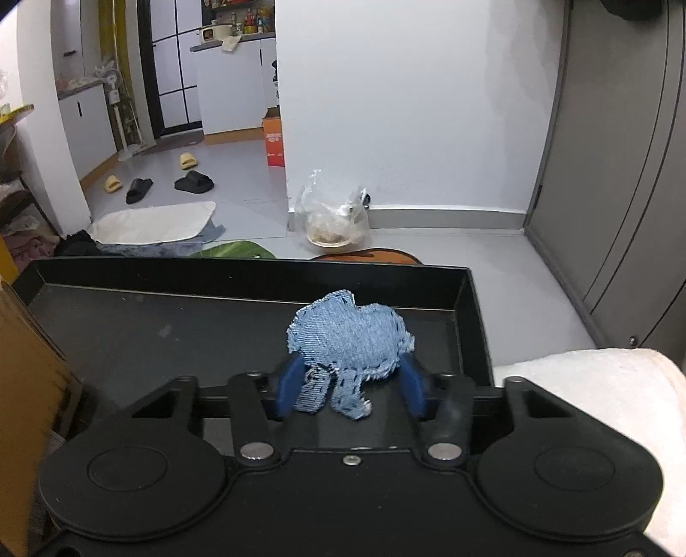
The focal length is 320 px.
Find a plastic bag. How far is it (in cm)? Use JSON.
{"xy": [329, 215], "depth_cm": 93.3}
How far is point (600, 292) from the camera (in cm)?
72.8
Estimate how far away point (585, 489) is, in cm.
3.6
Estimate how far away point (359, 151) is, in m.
0.955
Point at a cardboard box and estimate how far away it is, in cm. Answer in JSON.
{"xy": [272, 159], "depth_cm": 156.0}
